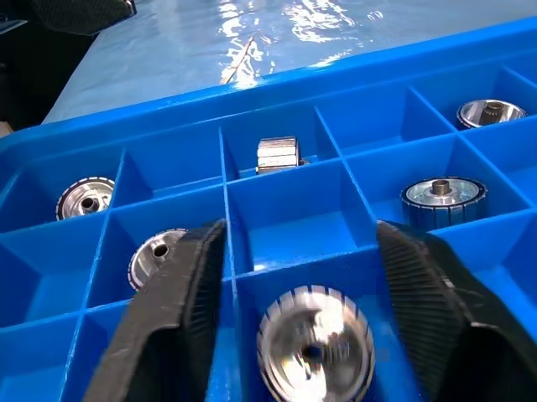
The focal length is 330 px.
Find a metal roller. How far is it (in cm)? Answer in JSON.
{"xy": [315, 352], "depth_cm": 10.1}
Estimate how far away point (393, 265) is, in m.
0.092
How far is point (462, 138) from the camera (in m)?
0.147
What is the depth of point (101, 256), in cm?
13.5
